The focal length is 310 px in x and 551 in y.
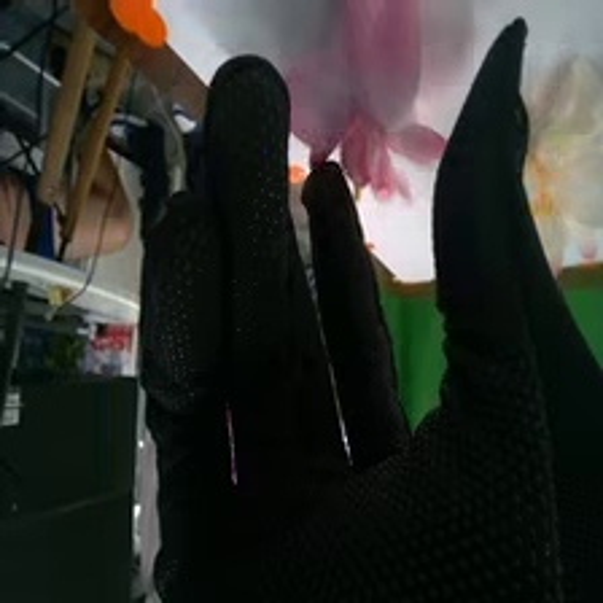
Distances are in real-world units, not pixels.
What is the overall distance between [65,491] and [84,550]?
0.284 feet

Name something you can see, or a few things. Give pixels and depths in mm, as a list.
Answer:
- pale yellow flower (566, 135): 119 mm

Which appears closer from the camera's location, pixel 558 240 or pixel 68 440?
pixel 558 240

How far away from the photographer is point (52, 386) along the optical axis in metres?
0.608

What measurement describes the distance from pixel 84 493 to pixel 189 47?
29.06 inches

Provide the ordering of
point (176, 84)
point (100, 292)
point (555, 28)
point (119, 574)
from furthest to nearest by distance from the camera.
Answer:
point (119, 574) → point (100, 292) → point (176, 84) → point (555, 28)

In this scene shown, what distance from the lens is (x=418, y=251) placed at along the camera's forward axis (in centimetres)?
27.4

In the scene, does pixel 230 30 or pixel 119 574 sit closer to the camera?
pixel 230 30

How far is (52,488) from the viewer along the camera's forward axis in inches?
23.66

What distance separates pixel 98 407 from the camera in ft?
2.247

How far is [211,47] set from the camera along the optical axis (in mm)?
126

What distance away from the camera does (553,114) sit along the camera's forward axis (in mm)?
121

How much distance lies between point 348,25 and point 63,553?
79.1 cm

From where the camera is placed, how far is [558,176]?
0.433 feet

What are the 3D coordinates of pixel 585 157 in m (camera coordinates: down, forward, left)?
(-0.033, 0.125, -0.116)

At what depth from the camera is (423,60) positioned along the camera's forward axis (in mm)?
120

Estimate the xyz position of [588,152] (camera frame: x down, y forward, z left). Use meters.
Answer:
(-0.034, 0.123, -0.116)

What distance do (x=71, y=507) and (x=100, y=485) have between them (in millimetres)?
59
